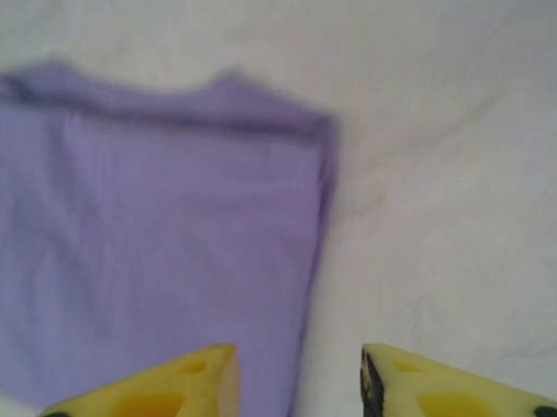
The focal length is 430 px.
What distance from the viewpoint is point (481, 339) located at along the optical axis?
9.90 inches

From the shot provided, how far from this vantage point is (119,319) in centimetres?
31.6

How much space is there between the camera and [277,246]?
0.291 m

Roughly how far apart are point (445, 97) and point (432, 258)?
10.4 centimetres

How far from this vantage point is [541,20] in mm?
262

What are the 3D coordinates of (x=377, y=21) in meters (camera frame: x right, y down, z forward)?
(0.068, -0.128, 0.291)

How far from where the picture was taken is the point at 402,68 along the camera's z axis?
0.927 ft

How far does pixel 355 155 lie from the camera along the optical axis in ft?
0.933

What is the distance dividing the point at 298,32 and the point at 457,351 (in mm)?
236

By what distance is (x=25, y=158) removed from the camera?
351mm

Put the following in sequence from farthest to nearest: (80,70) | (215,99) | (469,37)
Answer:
(80,70), (215,99), (469,37)

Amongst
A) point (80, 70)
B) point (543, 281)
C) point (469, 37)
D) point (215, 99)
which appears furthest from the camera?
point (80, 70)

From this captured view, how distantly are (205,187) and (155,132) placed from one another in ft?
0.200

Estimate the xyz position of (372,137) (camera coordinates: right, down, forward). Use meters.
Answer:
(0.062, -0.047, 0.283)

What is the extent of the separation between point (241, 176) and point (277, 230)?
1.86 inches

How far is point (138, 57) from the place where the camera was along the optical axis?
339 millimetres

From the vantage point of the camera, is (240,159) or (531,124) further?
(240,159)

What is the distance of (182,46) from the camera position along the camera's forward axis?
32.9 cm

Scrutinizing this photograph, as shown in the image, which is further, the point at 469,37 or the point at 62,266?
the point at 62,266

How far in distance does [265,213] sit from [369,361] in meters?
0.217

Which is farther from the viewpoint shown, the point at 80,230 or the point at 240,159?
the point at 80,230

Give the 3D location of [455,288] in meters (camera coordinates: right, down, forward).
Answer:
(0.107, 0.048, 0.259)

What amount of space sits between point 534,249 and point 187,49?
27.6 centimetres
